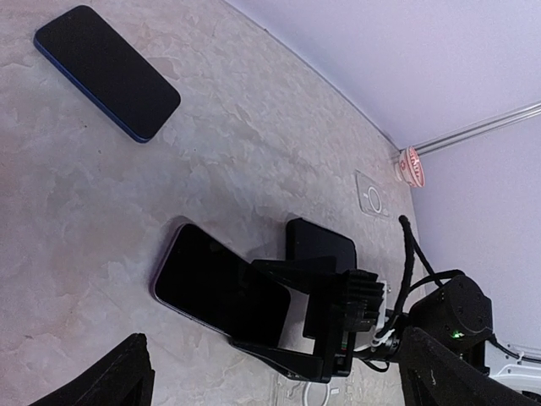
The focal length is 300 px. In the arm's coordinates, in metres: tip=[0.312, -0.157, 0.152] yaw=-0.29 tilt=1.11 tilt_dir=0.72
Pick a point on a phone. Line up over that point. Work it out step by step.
Phone: pixel (78, 41)
Where the gripper would land: (126, 330)
Gap right in the image: about -0.100 m
Gap up in the image: about 0.215 m
Image right, in the arm's axes = (cos(yaw), sin(yaw)) = (cos(-0.29), sin(-0.29)) = (0.958, -0.286)
Image up, in the arm's axes = (-sin(yaw), cos(yaw)) = (0.286, 0.958)
Move = gap right * image right + gap up * image up = -0.100 * (0.958, -0.286) + 0.215 * (0.286, 0.958) = (-0.034, 0.235) m
New position = tip + move = (0.312, -0.157) + (-0.034, 0.235) = (0.278, 0.078) m
Distance to move = sqrt((-0.034)^2 + 0.235^2) = 0.237 m
Lined up already (within 0.02 m)? 0.237 >= 0.02, so no
